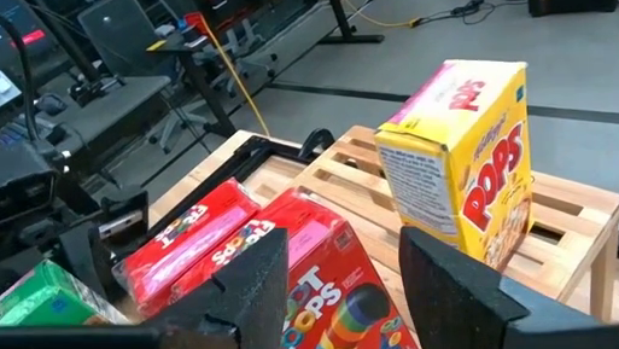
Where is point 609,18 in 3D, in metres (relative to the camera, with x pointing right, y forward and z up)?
(1.718, 2.199, 0.890)

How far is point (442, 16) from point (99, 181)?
2.975 meters

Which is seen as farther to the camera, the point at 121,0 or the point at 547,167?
the point at 121,0

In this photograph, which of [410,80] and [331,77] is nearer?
[410,80]

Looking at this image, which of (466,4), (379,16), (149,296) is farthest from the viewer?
(379,16)

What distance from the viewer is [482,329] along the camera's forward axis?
6.4cm

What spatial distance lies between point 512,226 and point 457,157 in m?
0.092

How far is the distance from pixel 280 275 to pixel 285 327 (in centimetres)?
8.1

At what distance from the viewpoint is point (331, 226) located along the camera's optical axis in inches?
6.13

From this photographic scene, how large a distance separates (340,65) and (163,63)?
4.696 feet

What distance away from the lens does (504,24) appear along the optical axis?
8.596ft

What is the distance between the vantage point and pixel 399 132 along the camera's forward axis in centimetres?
18.1

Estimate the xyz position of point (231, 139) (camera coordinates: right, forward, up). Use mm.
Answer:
(-184, 917, 82)

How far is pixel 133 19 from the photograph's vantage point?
3065mm

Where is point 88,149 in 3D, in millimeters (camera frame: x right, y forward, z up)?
(-547, 963, 63)

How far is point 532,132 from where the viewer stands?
1.750 m

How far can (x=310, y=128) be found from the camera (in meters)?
2.582

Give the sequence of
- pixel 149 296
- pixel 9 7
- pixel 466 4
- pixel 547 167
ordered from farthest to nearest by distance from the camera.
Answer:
pixel 466 4
pixel 547 167
pixel 9 7
pixel 149 296

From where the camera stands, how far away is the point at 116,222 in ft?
1.124

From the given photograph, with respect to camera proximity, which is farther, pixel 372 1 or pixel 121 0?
pixel 372 1

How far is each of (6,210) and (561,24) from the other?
113.45 inches

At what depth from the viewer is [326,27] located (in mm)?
3992

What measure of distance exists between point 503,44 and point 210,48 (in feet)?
6.581
